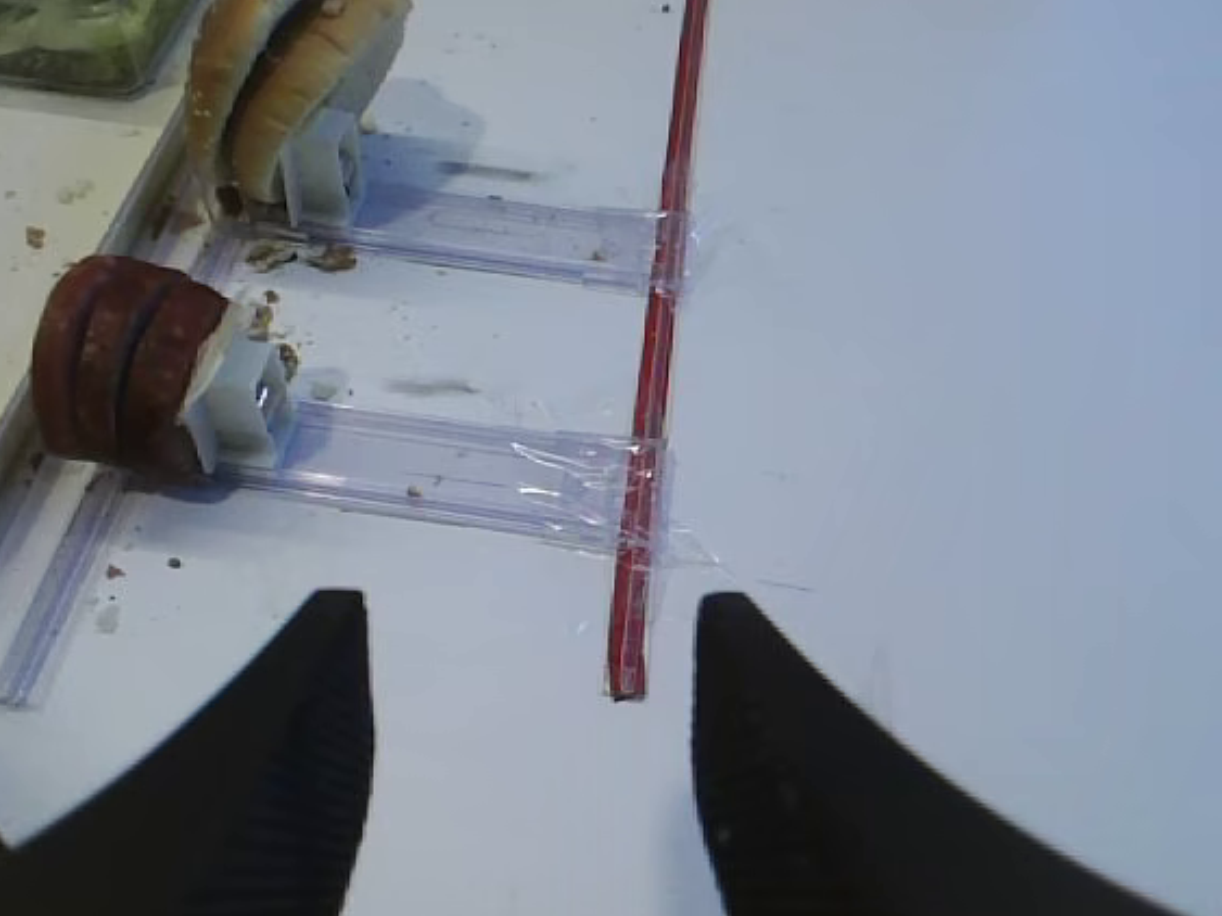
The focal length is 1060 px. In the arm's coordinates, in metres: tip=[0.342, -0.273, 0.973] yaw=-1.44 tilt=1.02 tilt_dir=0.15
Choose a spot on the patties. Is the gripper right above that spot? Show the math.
Patties: at (124, 365)
Spot straight below the gripper: (538, 909)
Gap right in the picture ≈ -0.114 m
Gap up in the picture ≈ 0.125 m
Picture right, in the arm's axes = (cos(yaw), sin(yaw)) = (cos(-1.44), sin(-1.44)) = (0.130, -0.991)
Picture up, in the arm's axes = (-sin(yaw), cos(yaw)) = (0.991, 0.130)
Move = gap right × picture right + gap up × picture up = -0.114 × (0.130, -0.991) + 0.125 × (0.991, 0.130) = (0.109, 0.129) m
Target = tip + move = (0.342, -0.273) + (0.109, 0.129) = (0.451, -0.144) m
Length of the move = √(0.109² + 0.129²) = 0.169 m
Lined up (within 0.02 m)? 0.169 ≥ 0.02, so no
